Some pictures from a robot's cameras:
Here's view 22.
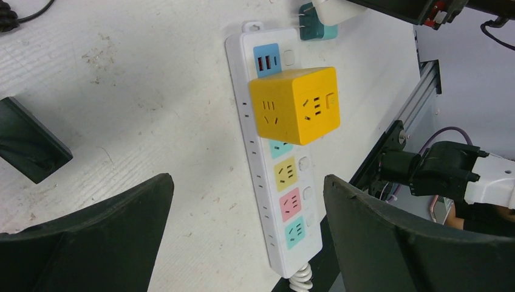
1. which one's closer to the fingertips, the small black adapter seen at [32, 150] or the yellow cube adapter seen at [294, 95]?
yellow cube adapter
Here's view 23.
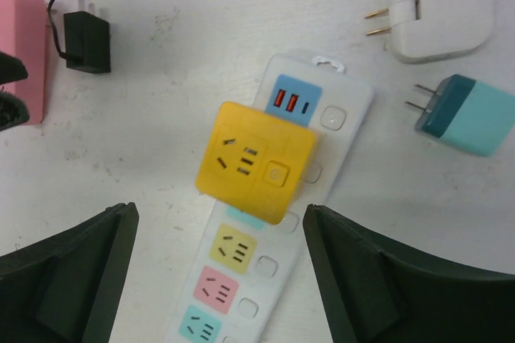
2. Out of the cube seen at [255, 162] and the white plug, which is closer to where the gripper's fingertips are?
cube
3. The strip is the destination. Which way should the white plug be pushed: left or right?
left
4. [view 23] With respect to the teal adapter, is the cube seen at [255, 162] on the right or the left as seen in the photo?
left
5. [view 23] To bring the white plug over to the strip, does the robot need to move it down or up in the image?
down
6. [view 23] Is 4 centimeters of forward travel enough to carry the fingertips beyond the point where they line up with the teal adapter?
No.
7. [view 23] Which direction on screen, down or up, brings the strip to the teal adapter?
up
